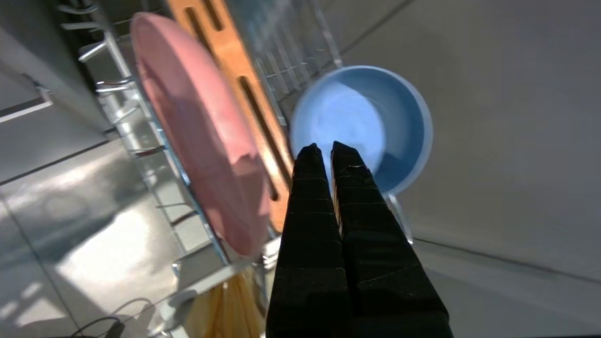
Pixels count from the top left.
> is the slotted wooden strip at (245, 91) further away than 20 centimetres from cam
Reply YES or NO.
YES
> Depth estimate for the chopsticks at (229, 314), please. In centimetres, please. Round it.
28 centimetres
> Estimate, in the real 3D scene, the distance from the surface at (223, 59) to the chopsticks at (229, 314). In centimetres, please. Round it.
23 centimetres
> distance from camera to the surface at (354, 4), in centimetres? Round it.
45 centimetres
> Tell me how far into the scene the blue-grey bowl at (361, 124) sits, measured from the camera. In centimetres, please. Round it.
33 centimetres
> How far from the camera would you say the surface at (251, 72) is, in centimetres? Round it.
32 centimetres
